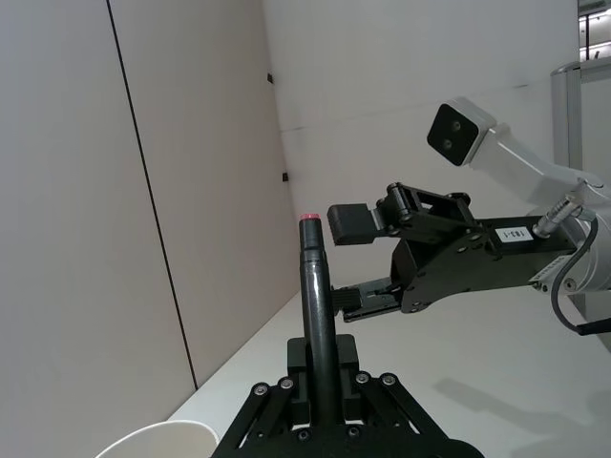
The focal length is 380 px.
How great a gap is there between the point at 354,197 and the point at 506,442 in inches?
20.01

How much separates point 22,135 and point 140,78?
167 millimetres

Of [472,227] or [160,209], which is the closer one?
[472,227]

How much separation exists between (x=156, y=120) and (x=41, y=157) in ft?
0.527

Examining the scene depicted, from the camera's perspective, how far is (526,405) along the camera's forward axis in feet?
1.347

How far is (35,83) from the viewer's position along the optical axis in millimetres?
340

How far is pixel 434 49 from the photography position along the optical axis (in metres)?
0.665

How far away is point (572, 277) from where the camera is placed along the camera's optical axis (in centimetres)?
24.4

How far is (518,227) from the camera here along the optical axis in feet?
0.722

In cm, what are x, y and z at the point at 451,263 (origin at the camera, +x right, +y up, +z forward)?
(7.6, -2.1, 19.9)

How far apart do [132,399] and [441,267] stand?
0.389m

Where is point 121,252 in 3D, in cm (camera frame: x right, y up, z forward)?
(-20.7, -3.2, 41.9)

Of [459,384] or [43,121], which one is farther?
[459,384]

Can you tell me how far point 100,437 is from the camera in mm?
381

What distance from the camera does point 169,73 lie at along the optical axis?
19.62 inches

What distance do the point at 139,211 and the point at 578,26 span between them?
711 millimetres

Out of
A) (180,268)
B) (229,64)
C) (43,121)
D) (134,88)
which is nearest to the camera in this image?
(43,121)

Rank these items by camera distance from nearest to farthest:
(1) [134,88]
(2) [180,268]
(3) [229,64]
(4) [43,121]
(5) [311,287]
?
(5) [311,287] < (4) [43,121] < (1) [134,88] < (2) [180,268] < (3) [229,64]

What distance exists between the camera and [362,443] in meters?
0.110

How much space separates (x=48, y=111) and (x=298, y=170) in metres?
0.513

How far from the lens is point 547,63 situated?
61.7 centimetres

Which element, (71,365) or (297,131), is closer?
(71,365)

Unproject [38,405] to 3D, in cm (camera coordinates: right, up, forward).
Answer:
(-23.6, -16.1, 32.8)
